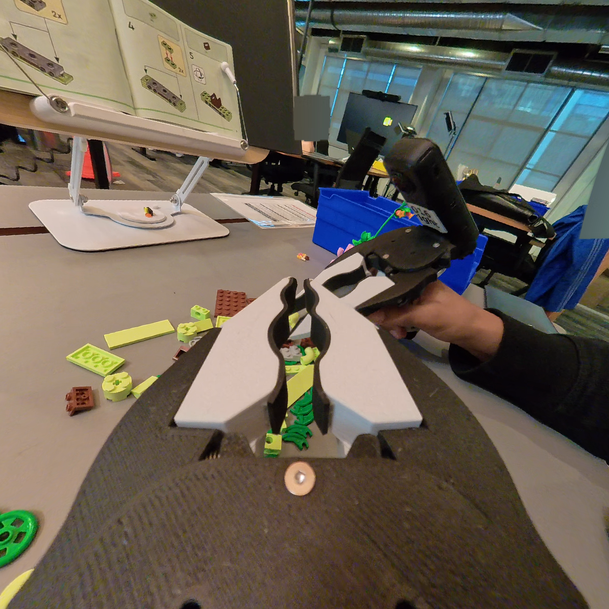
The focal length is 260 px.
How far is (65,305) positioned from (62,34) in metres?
0.228

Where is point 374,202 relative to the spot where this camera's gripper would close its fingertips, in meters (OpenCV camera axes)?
(0.168, -0.230, 0.459)

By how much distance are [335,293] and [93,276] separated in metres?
0.251

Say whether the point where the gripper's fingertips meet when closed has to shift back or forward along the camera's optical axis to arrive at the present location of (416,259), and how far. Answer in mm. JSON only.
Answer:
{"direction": "forward", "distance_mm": 66}

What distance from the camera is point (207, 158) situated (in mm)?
366

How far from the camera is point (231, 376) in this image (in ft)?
0.249

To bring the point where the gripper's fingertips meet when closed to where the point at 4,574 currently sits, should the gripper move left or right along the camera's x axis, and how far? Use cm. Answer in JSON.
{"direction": "left", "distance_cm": 12.0}

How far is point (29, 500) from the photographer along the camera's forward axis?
121 mm

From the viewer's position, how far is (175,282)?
29.1 cm

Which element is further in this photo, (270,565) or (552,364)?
(552,364)

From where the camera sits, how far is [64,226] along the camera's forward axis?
319 mm

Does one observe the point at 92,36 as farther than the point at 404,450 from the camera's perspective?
Yes

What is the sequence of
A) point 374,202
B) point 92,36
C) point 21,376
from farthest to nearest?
point 374,202
point 92,36
point 21,376

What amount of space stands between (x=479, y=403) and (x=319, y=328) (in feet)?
0.814

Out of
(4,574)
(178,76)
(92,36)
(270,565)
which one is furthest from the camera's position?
(178,76)

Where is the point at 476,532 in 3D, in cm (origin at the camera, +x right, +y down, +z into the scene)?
(2.9, 3.9, 4.3)

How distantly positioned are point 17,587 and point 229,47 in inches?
19.38

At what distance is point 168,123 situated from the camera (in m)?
0.287

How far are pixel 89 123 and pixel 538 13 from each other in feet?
19.059

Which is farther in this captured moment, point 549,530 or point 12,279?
point 12,279

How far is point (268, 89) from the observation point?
1.244 ft

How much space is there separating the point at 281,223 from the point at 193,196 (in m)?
0.202

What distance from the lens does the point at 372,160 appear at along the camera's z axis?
2260mm

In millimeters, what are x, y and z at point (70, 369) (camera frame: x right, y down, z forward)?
(-163, 45, 178)

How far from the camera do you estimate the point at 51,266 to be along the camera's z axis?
25.9cm

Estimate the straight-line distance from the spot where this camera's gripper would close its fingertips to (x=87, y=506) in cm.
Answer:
12.4

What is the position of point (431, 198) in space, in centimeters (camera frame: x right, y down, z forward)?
(9.6, -8.0, 19.3)
